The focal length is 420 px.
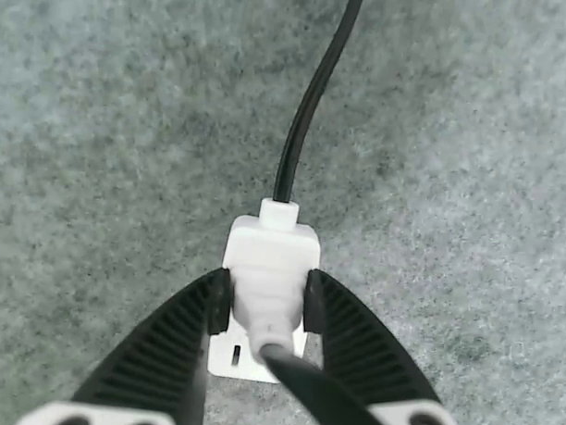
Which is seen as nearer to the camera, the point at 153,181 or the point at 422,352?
the point at 153,181

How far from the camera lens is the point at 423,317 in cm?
14.5

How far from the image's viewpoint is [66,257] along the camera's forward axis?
0.134m

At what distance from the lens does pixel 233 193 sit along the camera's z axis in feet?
0.426

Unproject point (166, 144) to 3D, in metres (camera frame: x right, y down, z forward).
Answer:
(-0.035, -0.020, 0.125)

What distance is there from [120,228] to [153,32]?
0.192 ft

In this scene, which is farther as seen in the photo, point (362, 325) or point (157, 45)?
point (157, 45)

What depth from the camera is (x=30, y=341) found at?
0.143 metres

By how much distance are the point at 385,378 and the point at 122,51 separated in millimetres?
107

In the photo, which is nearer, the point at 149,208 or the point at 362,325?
the point at 362,325

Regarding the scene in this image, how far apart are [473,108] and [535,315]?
0.078 m

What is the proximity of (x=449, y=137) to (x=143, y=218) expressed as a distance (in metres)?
0.098

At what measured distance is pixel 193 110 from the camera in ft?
0.402

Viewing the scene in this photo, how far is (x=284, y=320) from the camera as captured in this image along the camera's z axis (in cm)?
10.4

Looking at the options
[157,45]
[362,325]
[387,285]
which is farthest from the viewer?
[387,285]

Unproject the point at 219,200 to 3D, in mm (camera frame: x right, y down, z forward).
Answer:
(-20, -4, 130)

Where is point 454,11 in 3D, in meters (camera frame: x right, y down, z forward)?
(0.048, -0.056, 0.117)

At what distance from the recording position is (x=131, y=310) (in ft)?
0.461

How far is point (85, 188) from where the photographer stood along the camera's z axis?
12.8cm

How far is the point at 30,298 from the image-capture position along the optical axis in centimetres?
13.8

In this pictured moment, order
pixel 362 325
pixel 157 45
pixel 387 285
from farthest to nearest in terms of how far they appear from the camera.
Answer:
pixel 387 285
pixel 157 45
pixel 362 325

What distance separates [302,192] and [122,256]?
0.201 ft

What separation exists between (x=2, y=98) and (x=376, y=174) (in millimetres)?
111
